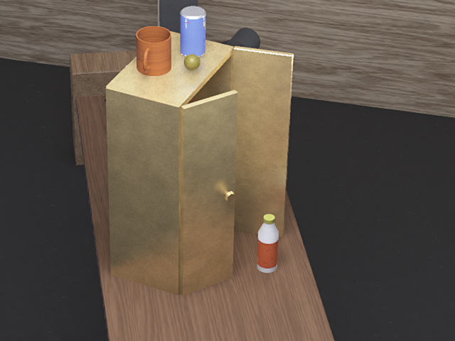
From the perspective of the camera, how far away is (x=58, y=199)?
6121 mm

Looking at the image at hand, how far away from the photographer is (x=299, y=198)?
6.16m

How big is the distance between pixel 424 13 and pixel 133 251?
2698 millimetres

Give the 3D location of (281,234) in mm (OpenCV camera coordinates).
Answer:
(154, 183, 4357)

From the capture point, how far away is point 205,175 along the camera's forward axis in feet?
12.98

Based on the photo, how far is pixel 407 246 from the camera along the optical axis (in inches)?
232.83

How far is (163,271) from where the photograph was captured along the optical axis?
412.1 centimetres

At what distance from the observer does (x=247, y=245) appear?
433.4cm

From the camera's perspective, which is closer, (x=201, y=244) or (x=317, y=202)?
(x=201, y=244)

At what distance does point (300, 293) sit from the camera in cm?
416.3

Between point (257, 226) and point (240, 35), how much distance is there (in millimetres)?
545

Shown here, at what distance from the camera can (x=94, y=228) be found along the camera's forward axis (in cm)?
438.5

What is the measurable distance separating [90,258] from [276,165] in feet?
5.73

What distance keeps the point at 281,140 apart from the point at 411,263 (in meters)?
1.79

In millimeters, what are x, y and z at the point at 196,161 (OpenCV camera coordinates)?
(-79, -23, 3915)

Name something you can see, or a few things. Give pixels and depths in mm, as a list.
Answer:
- bottle [267, 245]: 4179 mm
- mug [153, 50]: 3883 mm

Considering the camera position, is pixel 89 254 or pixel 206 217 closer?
pixel 206 217

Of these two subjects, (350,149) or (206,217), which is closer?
(206,217)
